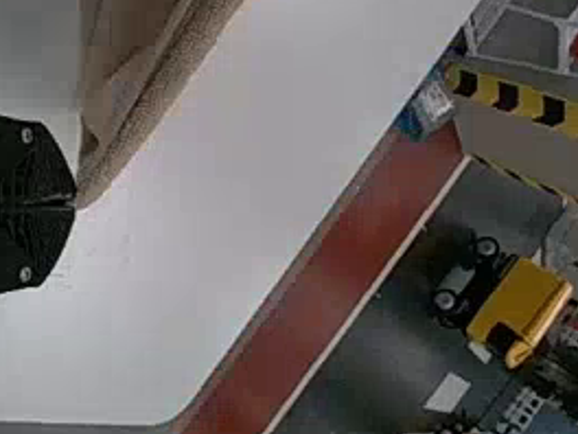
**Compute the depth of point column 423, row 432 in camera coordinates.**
roughly 6.92 m

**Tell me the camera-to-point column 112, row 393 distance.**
roughly 0.45 m

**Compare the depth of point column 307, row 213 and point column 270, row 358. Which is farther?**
point column 270, row 358

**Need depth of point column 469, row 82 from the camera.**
roughly 2.26 m

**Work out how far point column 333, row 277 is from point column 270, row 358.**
roughly 0.54 m

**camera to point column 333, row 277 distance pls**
roughly 2.57 m

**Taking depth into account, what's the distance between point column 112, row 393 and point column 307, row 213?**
roughly 0.27 m

